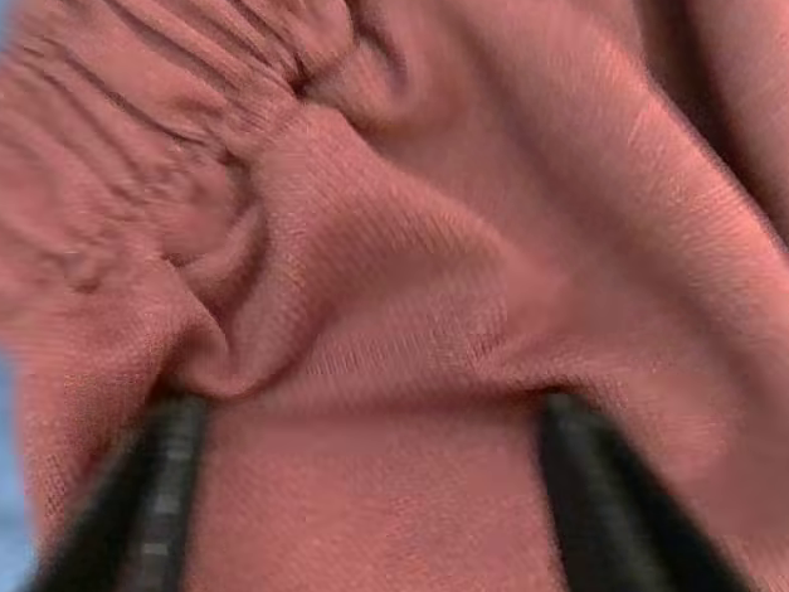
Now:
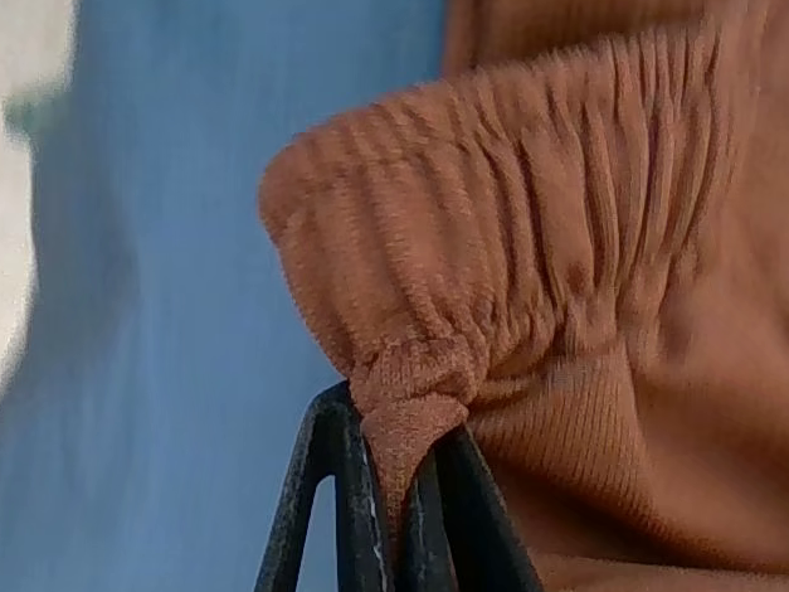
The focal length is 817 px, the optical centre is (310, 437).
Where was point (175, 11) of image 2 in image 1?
out of view
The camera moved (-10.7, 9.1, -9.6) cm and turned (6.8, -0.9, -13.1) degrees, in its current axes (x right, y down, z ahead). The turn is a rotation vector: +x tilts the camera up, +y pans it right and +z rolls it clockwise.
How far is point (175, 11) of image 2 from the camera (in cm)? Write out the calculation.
Same point in image 1: out of view, so can't triangulate
Estimated depth ~ 24.6 cm
